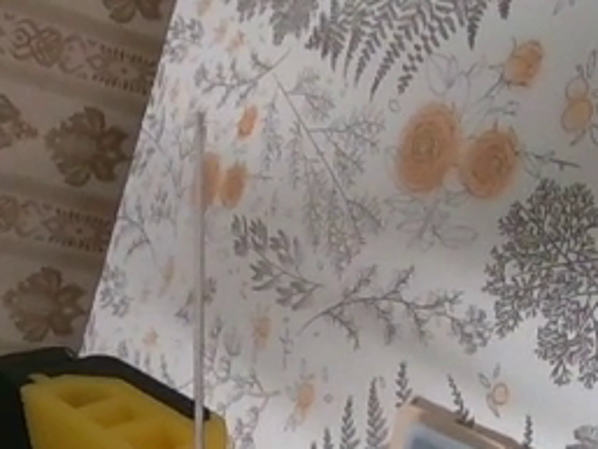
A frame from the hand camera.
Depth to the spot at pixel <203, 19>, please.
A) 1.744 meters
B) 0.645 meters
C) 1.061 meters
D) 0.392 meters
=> B) 0.645 meters
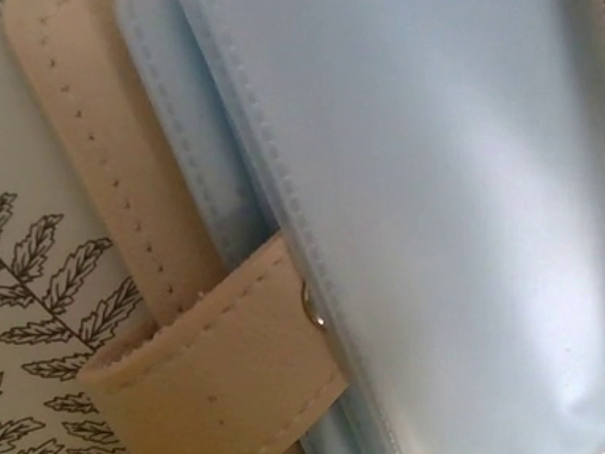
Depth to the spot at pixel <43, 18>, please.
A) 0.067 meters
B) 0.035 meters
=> A) 0.067 meters
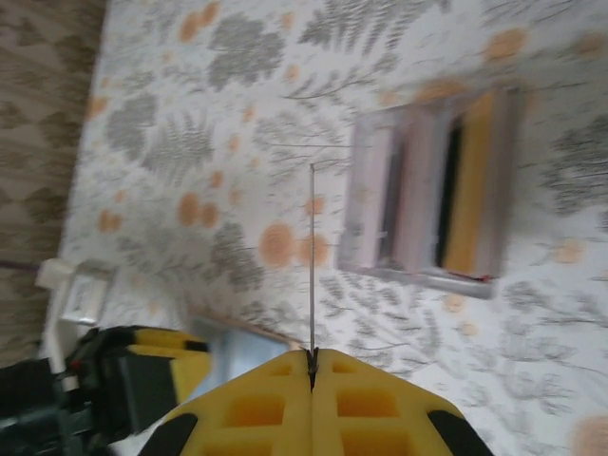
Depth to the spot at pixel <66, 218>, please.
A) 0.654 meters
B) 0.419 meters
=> A) 0.654 meters
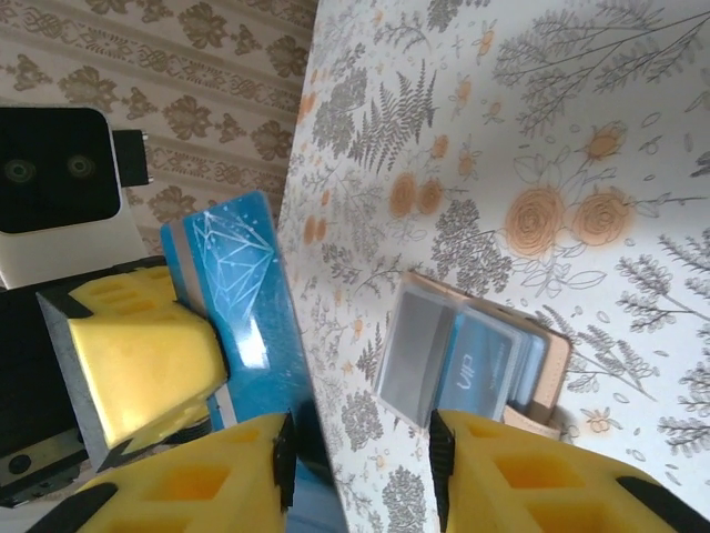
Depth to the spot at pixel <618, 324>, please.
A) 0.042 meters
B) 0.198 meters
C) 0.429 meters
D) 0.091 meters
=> B) 0.198 meters
